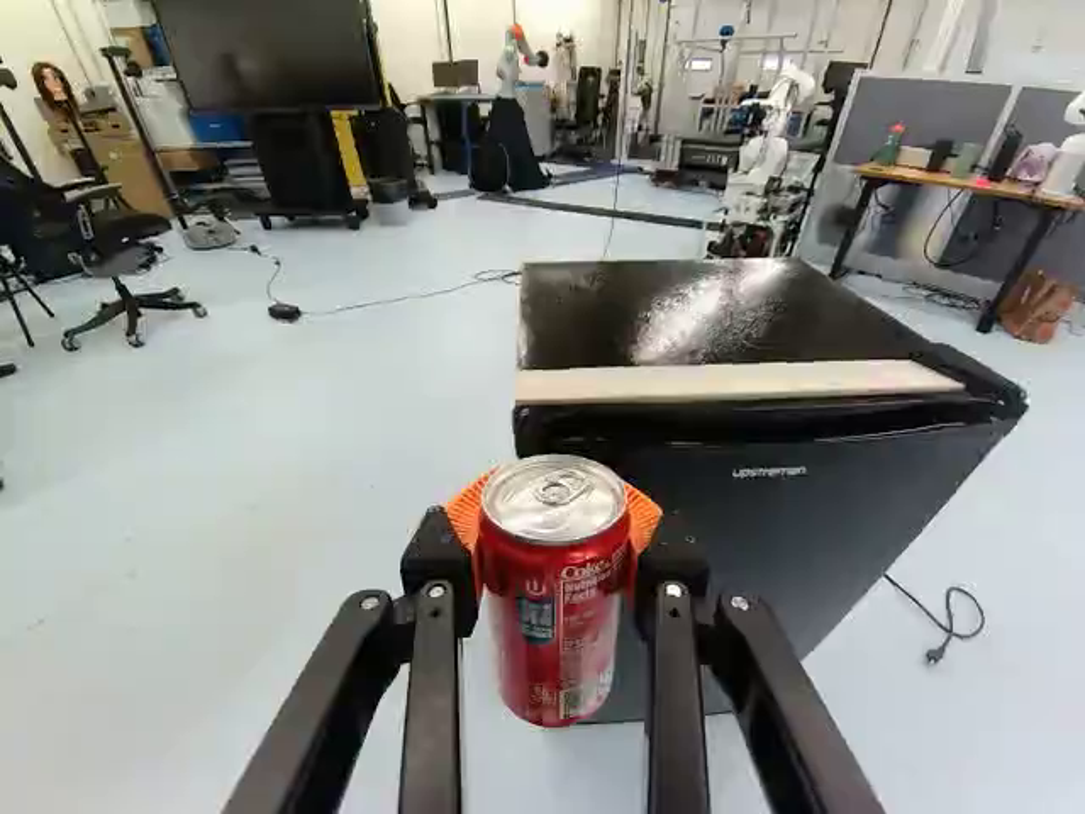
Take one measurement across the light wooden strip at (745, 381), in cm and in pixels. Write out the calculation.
Real size ~ 42.2 cm
Edges: (515, 388), (946, 376)
Size in pixels = sqrt((946 - 515)**2 + (388 - 376)**2) = 431 px
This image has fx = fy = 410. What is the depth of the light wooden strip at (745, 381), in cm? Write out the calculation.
Distance from the camera = focal length * real size / size in pixels = 410 * 42.2 / 431 = 40.1 cm
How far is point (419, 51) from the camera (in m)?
5.514
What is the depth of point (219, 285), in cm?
270.3
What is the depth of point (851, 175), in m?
2.847
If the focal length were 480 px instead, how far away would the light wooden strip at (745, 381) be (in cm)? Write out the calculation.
Distance from the camera = focal length * real size / size in pixels = 480 * 42.2 / 431 = 47.0 cm
